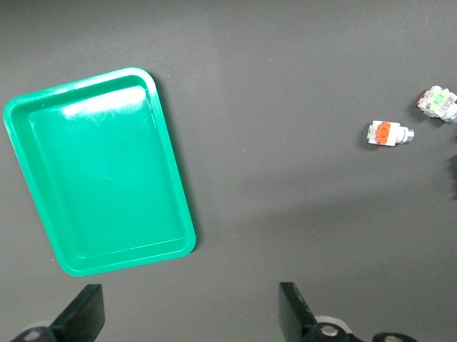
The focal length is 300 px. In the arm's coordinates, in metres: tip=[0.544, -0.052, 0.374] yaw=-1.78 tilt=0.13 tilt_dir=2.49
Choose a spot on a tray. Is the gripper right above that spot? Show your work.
Tray: at (90, 139)
Where the gripper would land: (217, 179)
Gap right in the image ≈ -0.223 m
Gap up in the image ≈ 0.075 m
Image right, in the arm's axes = (cos(yaw), sin(yaw)) = (cos(-1.78), sin(-1.78)) = (-0.208, -0.978)
Image up, in the arm's axes = (-sin(yaw), cos(yaw)) = (0.978, -0.208)
Move = gap right × image right + gap up × image up = -0.223 × (-0.208, -0.978) + 0.075 × (0.978, -0.208) = (0.120, 0.202) m
New position = tip + move = (0.544, -0.052) + (0.120, 0.202) = (0.664, 0.150) m
Length of the move = √(0.120² + 0.202²) = 0.235 m
Lined up (within 0.02 m)? 0.235 ≥ 0.02, so no
